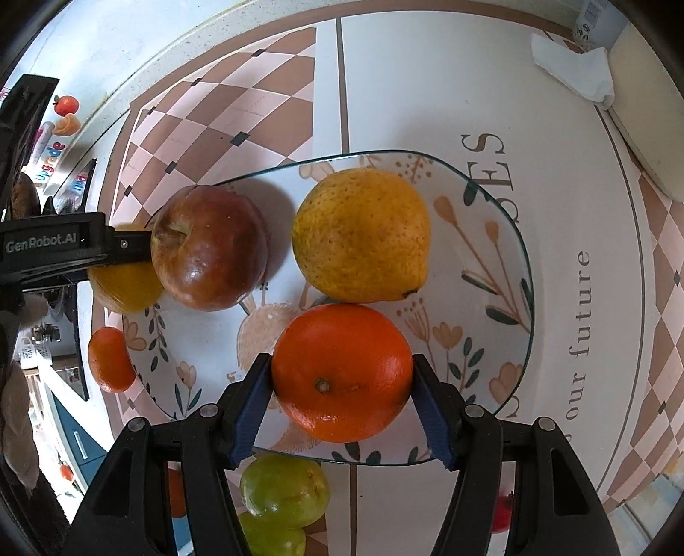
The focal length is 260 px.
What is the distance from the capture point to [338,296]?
10.6 centimetres

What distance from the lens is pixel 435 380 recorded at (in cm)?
9.0

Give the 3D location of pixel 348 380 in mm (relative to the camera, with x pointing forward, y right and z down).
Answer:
(91, 3, 32)

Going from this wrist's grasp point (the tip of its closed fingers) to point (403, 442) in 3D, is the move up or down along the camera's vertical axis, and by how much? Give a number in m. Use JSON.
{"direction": "down", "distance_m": 0.042}

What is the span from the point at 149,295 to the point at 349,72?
0.212m

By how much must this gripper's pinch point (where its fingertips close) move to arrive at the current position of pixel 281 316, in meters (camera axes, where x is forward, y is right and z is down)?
(0.022, -0.035, -0.021)

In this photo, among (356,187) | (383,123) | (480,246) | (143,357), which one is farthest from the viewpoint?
(143,357)

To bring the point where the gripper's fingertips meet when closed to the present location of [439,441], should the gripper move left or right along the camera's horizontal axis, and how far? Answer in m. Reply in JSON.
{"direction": "right", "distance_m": 0.030}

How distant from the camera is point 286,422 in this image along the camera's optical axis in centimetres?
14.0

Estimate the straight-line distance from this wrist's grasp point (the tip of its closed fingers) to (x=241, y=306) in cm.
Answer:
7.5

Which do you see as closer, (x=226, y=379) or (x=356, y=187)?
(x=356, y=187)

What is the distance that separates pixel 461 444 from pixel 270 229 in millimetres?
141

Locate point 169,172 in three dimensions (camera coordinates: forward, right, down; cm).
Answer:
(19.3, -16.1, -11.2)

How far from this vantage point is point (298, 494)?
11.2 cm

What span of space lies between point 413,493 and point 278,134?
26.9 centimetres

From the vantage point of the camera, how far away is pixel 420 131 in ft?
0.457

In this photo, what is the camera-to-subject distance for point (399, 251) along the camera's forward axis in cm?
9.0

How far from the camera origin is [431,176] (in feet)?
0.376

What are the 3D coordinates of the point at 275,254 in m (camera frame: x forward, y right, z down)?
(0.152, -0.038, -0.021)

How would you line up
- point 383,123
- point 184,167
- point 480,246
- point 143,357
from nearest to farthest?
point 480,246 → point 383,123 → point 143,357 → point 184,167

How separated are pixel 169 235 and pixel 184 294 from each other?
1.14 inches

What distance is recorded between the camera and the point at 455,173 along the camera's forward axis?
10.7cm

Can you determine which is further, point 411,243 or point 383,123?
point 383,123

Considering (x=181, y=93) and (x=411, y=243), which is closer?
(x=411, y=243)

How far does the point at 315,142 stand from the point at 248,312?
0.119m

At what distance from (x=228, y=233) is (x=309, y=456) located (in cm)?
12.1

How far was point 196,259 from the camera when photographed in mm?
101
